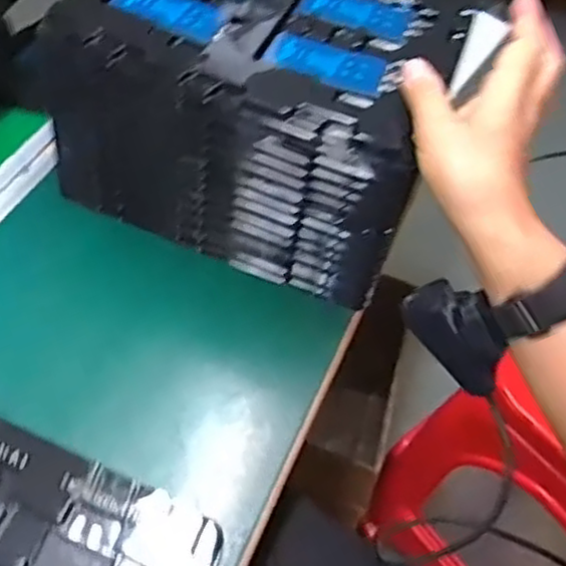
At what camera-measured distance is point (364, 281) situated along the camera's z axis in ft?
1.831

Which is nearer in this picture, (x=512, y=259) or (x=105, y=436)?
(x=512, y=259)

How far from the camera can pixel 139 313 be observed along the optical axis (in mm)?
588

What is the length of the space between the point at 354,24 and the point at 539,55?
14.1 centimetres

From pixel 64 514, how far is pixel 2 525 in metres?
0.037

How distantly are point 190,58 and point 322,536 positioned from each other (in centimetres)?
35.4

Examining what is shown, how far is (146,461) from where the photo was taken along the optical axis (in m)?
0.580

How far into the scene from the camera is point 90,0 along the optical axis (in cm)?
47.3

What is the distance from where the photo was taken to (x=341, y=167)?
46.3 cm

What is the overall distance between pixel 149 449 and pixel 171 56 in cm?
31.2

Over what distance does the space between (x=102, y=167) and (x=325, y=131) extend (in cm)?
19.7

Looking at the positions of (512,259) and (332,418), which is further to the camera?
(332,418)

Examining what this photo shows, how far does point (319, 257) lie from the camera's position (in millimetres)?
550

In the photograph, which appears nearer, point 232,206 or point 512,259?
point 512,259

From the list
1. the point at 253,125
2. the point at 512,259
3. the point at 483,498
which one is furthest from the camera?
the point at 483,498

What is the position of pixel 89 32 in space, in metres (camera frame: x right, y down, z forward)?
(-0.132, -0.171, 0.457)

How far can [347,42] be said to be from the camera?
509 mm

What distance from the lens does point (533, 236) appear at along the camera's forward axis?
0.418 m

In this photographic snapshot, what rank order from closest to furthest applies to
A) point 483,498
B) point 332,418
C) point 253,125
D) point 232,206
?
point 253,125 < point 232,206 < point 483,498 < point 332,418

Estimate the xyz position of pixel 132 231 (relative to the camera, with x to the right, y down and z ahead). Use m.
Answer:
(-0.127, -0.044, 0.586)

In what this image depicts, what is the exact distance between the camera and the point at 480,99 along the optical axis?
423 millimetres

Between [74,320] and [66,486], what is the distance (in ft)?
0.534

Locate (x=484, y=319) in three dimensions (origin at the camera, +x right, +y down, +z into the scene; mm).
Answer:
(115, 19, 435)
